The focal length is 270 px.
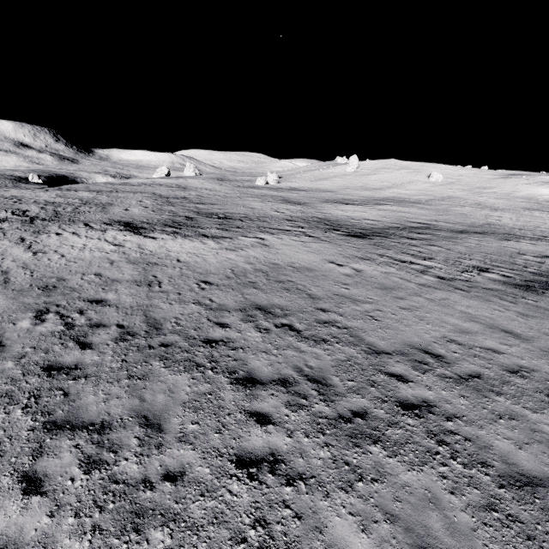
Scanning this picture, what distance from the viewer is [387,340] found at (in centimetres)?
944

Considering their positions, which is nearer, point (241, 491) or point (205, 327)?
point (241, 491)

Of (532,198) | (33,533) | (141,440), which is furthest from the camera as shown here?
(532,198)

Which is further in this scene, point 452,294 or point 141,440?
point 452,294

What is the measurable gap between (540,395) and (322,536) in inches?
281

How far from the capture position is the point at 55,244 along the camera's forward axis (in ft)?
57.3

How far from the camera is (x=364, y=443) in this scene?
18.9 feet

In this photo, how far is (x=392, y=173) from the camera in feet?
249

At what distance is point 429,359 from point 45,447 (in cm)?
982

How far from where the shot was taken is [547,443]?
5.99m

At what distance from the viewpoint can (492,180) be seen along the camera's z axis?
212 feet

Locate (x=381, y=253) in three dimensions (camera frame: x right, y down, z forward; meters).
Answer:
(7.77, -1.53, 19.97)

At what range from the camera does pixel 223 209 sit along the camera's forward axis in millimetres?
35875

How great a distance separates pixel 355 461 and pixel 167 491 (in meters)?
3.48

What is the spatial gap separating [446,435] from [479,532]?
181cm

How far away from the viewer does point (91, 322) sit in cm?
941

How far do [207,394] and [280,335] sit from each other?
10.7 feet

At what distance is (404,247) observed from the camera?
22078 mm

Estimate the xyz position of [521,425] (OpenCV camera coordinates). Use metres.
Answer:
(5.77, 3.53, 6.40)

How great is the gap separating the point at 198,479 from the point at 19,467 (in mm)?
3244

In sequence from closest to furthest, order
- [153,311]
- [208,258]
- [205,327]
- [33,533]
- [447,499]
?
1. [33,533]
2. [447,499]
3. [205,327]
4. [153,311]
5. [208,258]

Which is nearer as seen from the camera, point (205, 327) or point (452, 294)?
point (205, 327)

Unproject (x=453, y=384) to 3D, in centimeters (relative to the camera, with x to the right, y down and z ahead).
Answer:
(492, 304, 756)
